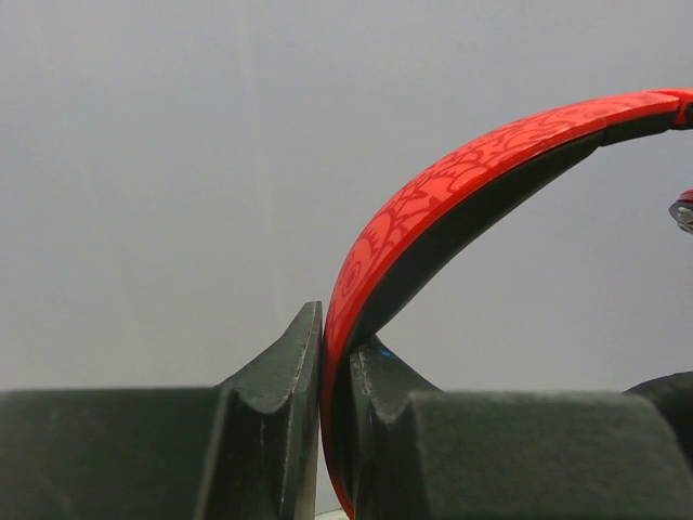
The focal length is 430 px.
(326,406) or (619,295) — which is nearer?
(326,406)

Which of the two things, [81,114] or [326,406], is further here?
[81,114]

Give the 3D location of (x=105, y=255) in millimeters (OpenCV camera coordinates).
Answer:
(-283, -11, 513)

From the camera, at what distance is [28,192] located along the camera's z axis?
466mm

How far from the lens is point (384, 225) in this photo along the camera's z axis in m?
0.11

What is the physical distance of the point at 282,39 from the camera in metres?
0.47

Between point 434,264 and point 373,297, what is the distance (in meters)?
0.02

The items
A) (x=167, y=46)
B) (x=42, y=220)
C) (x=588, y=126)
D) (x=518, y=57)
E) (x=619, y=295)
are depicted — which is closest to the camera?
(x=588, y=126)

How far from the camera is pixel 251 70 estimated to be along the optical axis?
47.1 cm

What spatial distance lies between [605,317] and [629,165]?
27.2 cm

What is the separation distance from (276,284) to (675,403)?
47.4 cm

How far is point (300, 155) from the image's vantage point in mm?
518

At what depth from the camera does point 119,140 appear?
468 mm

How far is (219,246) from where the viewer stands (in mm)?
542

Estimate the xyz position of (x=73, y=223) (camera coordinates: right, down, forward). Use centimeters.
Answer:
(-30.9, -4.7, 49.0)

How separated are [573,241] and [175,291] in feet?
1.94

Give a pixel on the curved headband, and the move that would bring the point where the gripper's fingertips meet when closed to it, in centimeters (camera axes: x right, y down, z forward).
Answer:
(455, 179), offset (2.8, -3.7, -5.2)

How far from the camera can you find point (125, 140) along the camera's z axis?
46.9 cm
